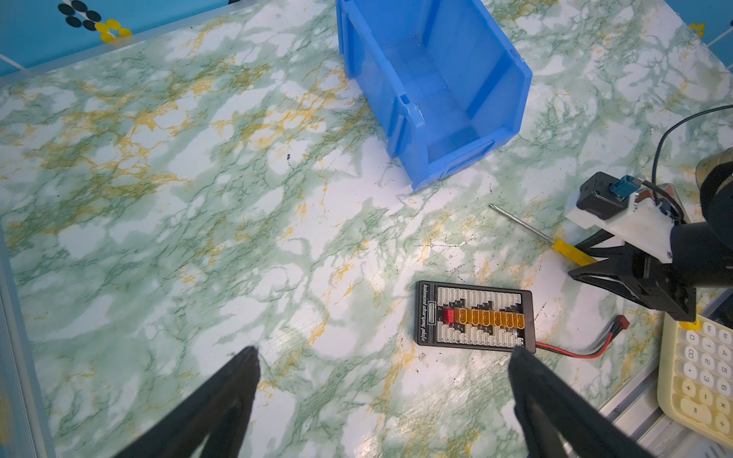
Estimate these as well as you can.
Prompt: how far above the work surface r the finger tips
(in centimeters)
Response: 22.4

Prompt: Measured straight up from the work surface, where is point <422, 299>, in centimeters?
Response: 1.8

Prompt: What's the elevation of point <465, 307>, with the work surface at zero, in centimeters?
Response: 1.5

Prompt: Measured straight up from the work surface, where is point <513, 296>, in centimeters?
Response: 1.8

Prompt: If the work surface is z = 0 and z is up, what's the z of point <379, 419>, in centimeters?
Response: 0.0

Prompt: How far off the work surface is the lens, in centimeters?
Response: 32.8

